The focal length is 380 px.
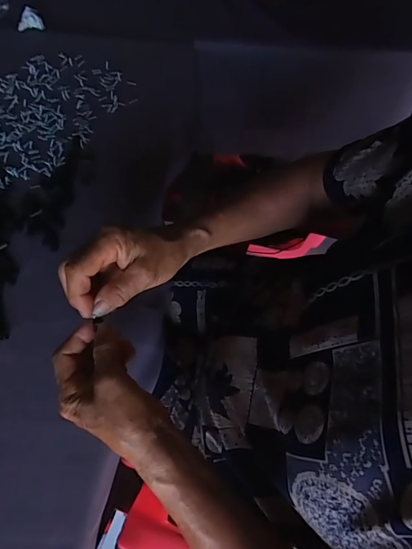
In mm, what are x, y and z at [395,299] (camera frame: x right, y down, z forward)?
(126, 17, 255)

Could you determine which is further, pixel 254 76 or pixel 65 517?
pixel 254 76

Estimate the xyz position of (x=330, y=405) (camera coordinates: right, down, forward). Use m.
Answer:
(0.090, 0.095, 0.280)

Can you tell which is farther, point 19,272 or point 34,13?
point 34,13

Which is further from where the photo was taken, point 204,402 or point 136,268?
point 204,402

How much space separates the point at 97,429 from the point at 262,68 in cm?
60.2

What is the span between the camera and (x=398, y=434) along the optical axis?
0.729ft

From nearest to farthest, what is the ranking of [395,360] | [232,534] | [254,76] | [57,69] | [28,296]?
[395,360] < [232,534] < [28,296] < [57,69] < [254,76]

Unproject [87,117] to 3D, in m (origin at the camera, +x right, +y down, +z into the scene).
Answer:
(-0.172, -0.226, 0.540)

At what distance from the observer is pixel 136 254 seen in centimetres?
31.8

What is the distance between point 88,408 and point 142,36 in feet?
1.91

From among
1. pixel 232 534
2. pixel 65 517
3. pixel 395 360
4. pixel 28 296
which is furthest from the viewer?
pixel 28 296

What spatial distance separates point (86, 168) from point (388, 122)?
584mm

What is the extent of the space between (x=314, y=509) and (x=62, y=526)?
239mm

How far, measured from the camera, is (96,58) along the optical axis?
580mm

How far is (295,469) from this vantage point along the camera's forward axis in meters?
0.29

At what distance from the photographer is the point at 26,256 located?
0.46 meters

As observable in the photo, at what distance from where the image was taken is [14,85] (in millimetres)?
564

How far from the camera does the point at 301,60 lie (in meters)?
0.62

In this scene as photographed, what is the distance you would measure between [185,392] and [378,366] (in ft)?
0.94

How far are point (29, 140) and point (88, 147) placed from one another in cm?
8.7

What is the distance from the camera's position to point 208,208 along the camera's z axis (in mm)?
952

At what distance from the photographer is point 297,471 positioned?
288 mm
